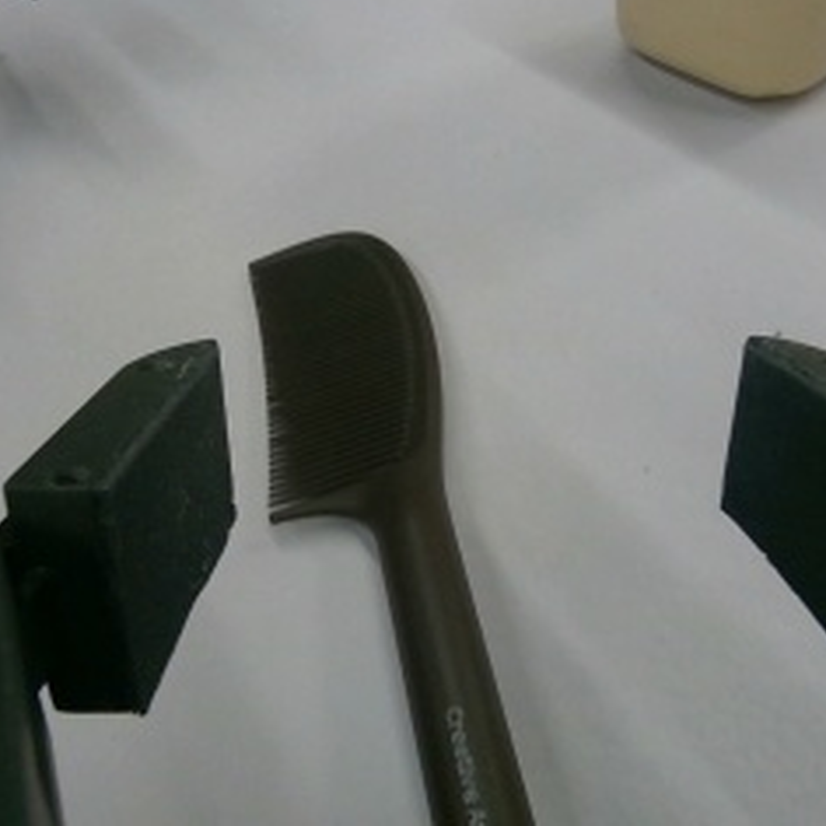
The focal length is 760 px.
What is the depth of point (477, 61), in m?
0.310
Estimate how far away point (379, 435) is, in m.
0.198
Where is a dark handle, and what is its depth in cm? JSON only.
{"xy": [470, 768], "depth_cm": 14.1}
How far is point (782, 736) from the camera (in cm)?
14.9
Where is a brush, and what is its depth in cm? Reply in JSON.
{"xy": [341, 309], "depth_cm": 23.1}
